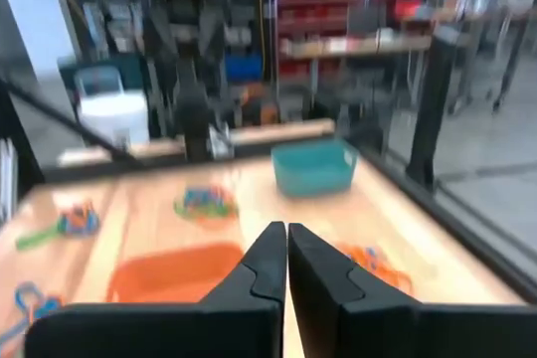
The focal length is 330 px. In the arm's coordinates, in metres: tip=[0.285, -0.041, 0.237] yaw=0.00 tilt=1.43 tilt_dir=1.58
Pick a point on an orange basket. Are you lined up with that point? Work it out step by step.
Orange basket: pixel (170, 277)
Spot straight below the gripper: below the picture
Offset right in the picture ≈ -0.136 m
Offset up in the picture ≈ 0.210 m
Picture right, in the arm's axes = (cos(yaw), sin(yaw)) = (cos(0.00), sin(0.00)) = (1.000, 0.000)
Picture up, in the arm's axes = (-sin(yaw), cos(yaw)) = (0.000, 1.000)
Move = offset right · picture right + offset up · picture up = -0.136 · (1.000, 0.000) + 0.210 · (0.000, 1.000) = (-0.136, 0.210) m
Goal = tip + move = (0.285, -0.041) + (-0.136, 0.210) = (0.149, 0.169) m
Length of the move = √((-0.136)² + 0.210²) = 0.250 m
Lined up (within 0.02 m)? 0.250 ≥ 0.02, so no
